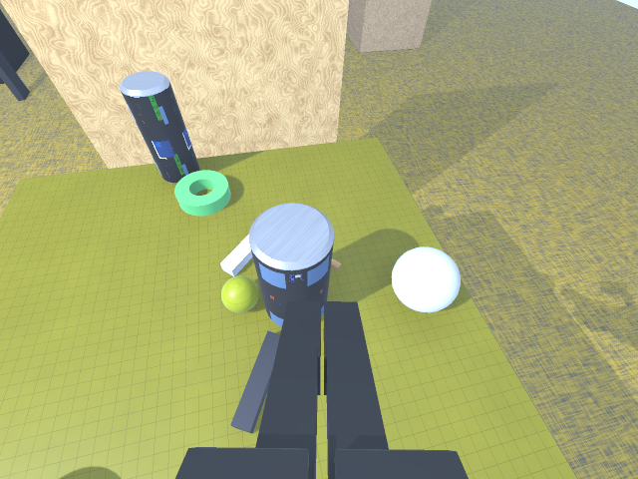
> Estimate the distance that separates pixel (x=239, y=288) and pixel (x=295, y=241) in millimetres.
103 mm.
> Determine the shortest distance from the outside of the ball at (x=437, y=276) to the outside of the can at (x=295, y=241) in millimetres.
67 mm.
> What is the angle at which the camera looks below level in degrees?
53°.
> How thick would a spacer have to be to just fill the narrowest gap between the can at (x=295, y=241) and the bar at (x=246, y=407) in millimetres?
11 mm.
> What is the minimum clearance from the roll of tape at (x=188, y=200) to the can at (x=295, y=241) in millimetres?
135 mm.
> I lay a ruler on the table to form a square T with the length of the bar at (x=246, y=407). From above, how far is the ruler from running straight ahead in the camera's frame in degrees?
74°.
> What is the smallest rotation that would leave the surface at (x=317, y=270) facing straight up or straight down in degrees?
90°.
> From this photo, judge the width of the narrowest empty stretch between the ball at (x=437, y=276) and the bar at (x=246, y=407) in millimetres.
119 mm.
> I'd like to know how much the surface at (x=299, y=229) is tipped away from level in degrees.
0°.
